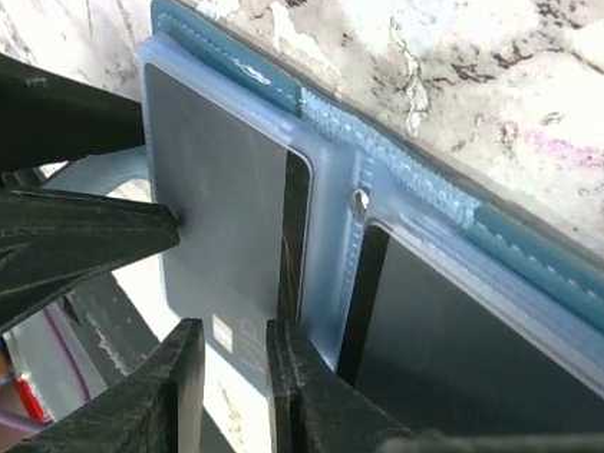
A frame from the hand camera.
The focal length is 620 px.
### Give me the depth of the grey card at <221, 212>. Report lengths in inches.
Roughly 5.8 inches from the viewpoint.

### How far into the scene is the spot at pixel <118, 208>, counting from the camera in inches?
It's 5.9 inches away.

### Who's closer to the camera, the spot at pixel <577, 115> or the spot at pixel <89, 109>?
The spot at pixel <577, 115> sits closer.

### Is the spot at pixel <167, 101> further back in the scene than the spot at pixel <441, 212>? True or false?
True

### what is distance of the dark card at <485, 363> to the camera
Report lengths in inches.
About 3.9 inches.

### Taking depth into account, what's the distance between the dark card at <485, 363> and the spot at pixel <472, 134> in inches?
I get 1.4 inches.

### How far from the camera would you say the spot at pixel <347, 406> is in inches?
About 3.5 inches from the camera.

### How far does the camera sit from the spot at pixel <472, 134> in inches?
Maybe 3.8 inches.

